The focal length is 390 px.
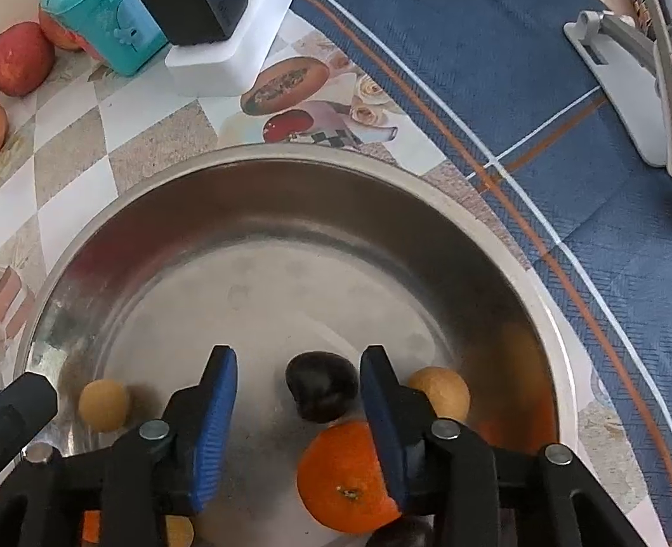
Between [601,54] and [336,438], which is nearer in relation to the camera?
[336,438]

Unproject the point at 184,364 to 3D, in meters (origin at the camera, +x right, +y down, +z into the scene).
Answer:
(-0.066, 0.041, 0.160)

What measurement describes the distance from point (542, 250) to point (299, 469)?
0.422 ft

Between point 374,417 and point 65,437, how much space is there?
155mm

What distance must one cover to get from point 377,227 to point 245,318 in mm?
67

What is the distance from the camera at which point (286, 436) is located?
0.478 feet

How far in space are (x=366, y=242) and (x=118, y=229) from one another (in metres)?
0.108

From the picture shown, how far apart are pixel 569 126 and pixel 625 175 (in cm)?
3.9

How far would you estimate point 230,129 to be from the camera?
19.3cm

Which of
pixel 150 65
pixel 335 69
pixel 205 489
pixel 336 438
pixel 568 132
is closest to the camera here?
pixel 205 489

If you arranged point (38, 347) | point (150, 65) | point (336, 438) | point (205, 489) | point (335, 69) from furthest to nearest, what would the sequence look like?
1. point (150, 65)
2. point (335, 69)
3. point (38, 347)
4. point (336, 438)
5. point (205, 489)

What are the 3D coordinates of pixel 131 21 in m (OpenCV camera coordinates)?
(-0.130, -0.165, 0.189)

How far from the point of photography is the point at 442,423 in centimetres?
8.0

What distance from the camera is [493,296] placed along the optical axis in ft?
0.408

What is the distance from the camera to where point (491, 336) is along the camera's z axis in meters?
0.129

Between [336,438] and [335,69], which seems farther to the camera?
[335,69]

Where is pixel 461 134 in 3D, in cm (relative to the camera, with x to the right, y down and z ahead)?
(6.1, -6.5, 17.1)

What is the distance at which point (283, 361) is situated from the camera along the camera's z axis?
0.507ft

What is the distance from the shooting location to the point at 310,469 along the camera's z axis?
0.115 m

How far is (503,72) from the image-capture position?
0.178m

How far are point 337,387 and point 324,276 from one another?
4.8 cm

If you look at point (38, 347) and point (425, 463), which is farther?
point (38, 347)

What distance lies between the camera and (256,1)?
0.607 ft
